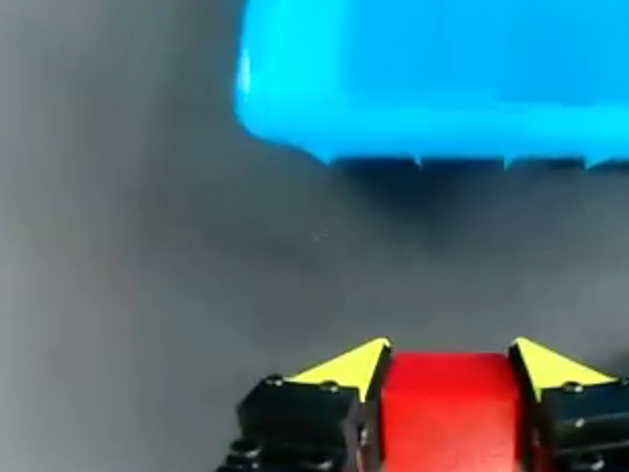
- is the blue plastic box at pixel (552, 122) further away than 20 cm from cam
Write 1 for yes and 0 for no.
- 0
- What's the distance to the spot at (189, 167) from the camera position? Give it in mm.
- 194 mm
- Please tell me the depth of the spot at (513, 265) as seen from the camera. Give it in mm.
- 153 mm
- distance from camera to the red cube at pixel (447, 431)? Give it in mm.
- 82 mm
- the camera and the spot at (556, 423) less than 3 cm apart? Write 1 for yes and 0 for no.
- 0
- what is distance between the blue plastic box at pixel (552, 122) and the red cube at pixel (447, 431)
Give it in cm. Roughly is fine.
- 7 cm
